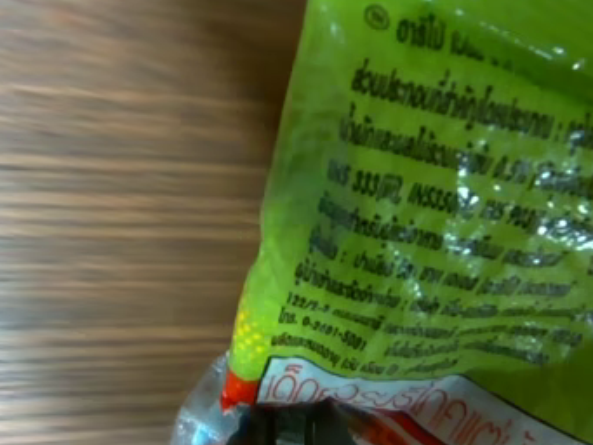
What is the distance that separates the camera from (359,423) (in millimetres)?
90

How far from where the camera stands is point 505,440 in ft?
0.303

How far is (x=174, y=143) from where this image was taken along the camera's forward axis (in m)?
0.075

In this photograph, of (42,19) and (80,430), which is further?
(80,430)

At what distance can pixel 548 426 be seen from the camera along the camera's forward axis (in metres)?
0.092

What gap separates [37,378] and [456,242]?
0.214 feet

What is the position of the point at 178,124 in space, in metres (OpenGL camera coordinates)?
(-0.016, 0.013, -0.075)

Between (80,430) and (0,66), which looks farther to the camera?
(80,430)

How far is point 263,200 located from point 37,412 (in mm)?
49

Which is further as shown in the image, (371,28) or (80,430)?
(80,430)

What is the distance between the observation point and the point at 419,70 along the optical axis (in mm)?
70

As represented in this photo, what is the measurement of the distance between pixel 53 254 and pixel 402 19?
56 millimetres

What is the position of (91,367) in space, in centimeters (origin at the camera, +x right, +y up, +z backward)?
(-3.2, -2.2, -8.6)

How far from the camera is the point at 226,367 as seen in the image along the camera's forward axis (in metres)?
0.090

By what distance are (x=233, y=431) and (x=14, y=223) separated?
0.045 meters

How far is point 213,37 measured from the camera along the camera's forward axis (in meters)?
0.071

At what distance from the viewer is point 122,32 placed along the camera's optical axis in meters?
0.069

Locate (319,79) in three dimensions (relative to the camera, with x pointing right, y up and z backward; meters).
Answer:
(0.003, 0.018, -0.070)

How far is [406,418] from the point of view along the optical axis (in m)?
0.091

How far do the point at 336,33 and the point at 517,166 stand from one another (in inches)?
1.17
